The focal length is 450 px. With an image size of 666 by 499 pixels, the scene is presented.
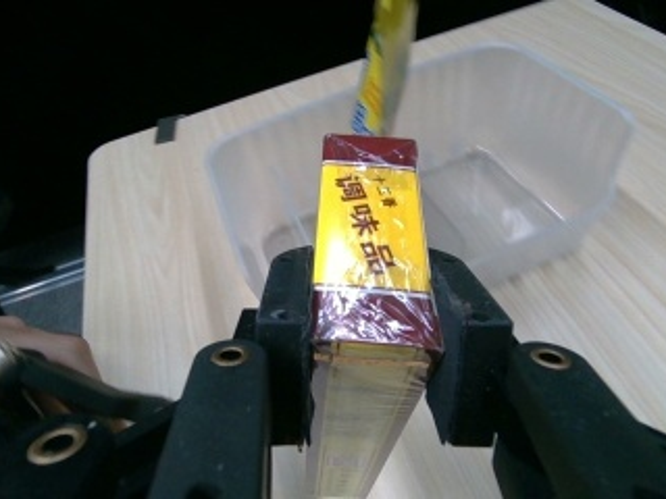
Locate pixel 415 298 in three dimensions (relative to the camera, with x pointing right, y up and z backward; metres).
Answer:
(0.014, -0.009, -0.081)

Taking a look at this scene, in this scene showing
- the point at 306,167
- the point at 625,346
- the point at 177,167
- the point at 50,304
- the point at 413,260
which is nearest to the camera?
the point at 413,260

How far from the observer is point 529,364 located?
68 millimetres

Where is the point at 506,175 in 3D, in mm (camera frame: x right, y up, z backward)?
(141, 60, -371)

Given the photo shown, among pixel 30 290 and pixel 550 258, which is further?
pixel 30 290

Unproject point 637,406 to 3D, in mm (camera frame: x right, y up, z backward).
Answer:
(164, -85, -248)

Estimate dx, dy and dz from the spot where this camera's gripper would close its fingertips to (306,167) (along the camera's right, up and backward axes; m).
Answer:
(-0.025, 0.070, -0.235)

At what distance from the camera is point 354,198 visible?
94 mm

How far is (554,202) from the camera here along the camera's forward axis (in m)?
0.34

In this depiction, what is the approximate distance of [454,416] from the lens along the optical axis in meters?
0.08

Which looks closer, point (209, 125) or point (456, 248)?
point (456, 248)

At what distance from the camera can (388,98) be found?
0.609ft

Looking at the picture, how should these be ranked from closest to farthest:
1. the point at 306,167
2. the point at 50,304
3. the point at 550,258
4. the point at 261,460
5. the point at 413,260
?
the point at 261,460
the point at 413,260
the point at 550,258
the point at 306,167
the point at 50,304

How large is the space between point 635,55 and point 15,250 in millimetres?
1311

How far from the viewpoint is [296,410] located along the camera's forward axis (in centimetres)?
7.6

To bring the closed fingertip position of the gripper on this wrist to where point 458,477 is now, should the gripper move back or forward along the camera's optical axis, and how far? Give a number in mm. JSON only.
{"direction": "forward", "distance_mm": 124}

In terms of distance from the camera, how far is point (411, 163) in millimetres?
106

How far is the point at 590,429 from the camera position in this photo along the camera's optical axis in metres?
0.06

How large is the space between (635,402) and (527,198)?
6.35 inches

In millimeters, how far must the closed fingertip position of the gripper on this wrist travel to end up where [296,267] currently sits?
25

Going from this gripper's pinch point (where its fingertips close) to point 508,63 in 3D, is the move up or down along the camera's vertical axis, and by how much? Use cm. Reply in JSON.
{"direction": "up", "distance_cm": 14.2}

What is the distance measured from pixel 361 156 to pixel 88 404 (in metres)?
0.13

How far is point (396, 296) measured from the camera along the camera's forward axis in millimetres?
80

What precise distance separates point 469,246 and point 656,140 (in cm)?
19.1

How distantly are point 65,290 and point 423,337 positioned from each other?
136.6 cm

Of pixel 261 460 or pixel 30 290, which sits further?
pixel 30 290

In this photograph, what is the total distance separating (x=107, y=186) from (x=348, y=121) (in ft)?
0.85
